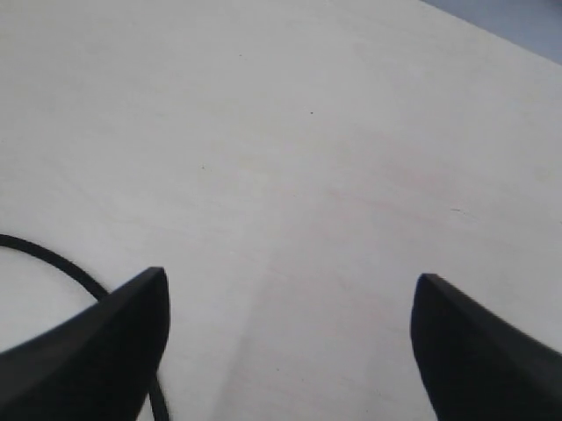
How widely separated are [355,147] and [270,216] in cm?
8.4

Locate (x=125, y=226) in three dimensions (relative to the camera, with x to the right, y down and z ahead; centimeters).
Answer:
(-9.4, 2.0, 26.3)

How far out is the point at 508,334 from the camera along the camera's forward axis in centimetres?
8.5

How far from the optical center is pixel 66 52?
11.44 inches

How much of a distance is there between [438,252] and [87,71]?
268 mm

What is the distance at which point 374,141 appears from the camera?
1.050 ft

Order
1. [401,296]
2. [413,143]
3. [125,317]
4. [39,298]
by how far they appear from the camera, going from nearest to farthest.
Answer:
[125,317]
[39,298]
[401,296]
[413,143]

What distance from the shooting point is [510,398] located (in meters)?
0.073

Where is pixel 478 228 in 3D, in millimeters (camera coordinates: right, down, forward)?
(143, 25, 315)

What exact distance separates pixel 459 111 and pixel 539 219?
0.331 feet

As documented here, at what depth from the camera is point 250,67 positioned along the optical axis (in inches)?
12.49

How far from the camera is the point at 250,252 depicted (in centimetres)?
27.5

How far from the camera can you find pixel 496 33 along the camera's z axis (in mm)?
380

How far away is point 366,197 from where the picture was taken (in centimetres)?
30.4

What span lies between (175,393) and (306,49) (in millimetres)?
252

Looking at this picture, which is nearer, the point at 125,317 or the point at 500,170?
the point at 125,317

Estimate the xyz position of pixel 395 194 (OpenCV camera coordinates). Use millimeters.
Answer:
(83, 0, 310)

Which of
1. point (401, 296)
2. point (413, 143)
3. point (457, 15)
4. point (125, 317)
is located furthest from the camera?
point (457, 15)

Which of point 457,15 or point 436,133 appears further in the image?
point 457,15

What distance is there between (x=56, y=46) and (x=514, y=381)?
1.035 feet

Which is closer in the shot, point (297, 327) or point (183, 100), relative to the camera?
point (297, 327)

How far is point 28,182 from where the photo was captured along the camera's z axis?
26.0cm

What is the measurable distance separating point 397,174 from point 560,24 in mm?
236
